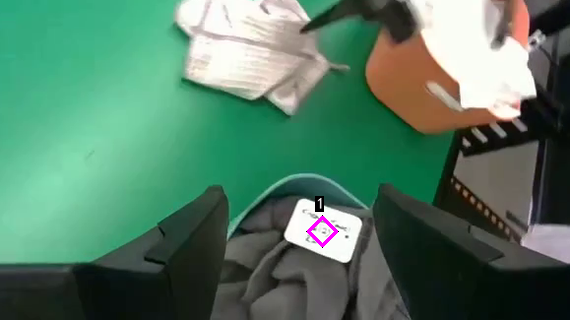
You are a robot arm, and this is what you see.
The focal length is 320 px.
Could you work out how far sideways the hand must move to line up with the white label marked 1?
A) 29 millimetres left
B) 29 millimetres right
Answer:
B
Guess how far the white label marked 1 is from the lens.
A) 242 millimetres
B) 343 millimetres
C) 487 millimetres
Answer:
A
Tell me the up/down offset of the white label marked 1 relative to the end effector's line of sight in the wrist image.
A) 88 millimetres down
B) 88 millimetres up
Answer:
A
